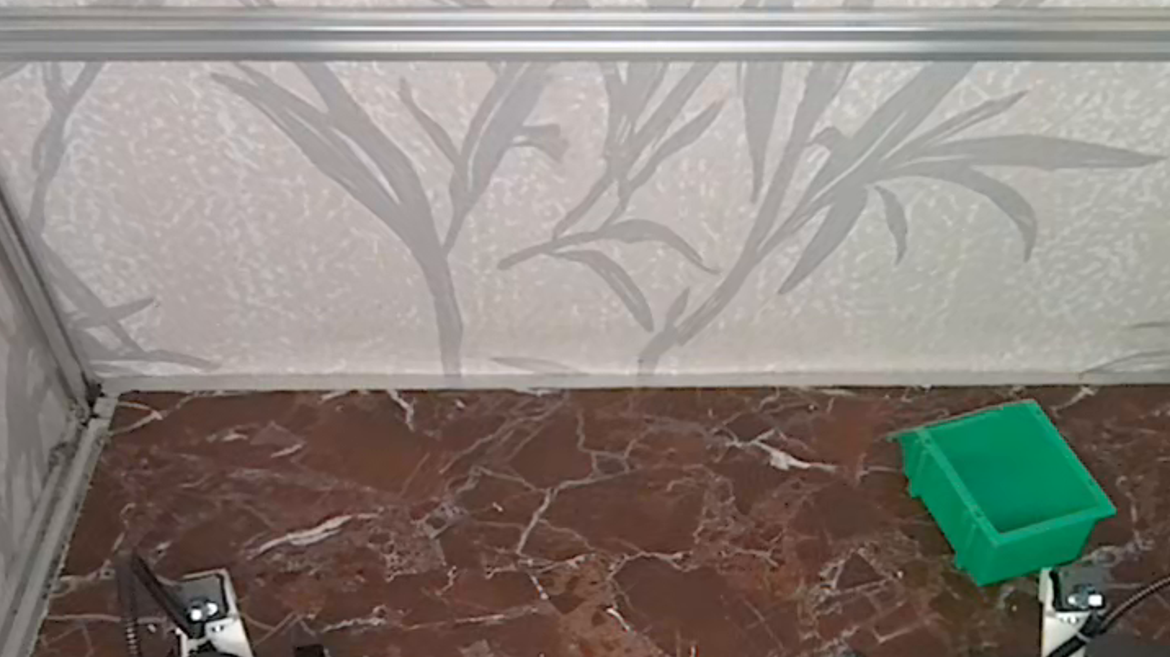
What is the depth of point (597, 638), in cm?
104.7
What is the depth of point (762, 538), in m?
1.118
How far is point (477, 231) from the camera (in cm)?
113.8
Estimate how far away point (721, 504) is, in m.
1.139
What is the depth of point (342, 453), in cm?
118.8
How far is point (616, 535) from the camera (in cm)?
112.3
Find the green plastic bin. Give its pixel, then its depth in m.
(1002, 489), 1.052 m
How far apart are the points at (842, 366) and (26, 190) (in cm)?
81.0
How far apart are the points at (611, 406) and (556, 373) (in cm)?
8.3
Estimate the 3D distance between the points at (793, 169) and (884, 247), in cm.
13.7
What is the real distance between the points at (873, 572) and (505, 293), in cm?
45.0
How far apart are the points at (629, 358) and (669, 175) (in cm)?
22.5
